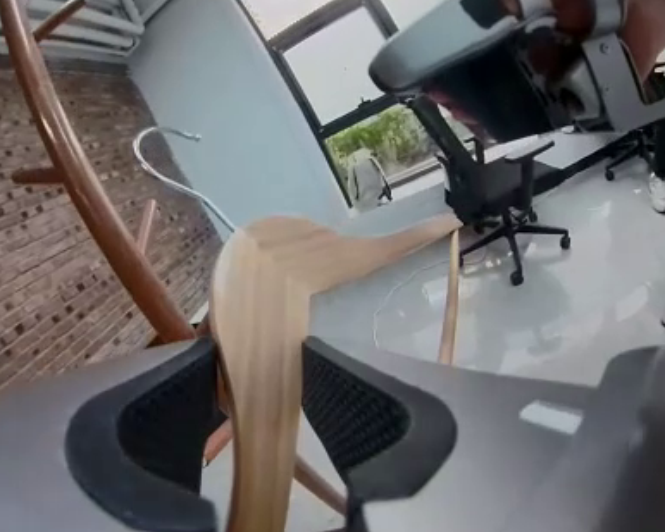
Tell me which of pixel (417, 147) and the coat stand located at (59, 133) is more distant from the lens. Pixel (417, 147) is the more distant one.
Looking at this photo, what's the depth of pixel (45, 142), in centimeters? The camera is 12.1cm from pixel (45, 142).
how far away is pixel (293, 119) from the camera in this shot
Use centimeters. Roughly 169.1cm from the viewpoint.
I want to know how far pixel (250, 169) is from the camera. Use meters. It's 1.884m away.
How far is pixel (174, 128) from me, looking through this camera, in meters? It's 1.687m away.
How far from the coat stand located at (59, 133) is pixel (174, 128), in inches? ~84.5in
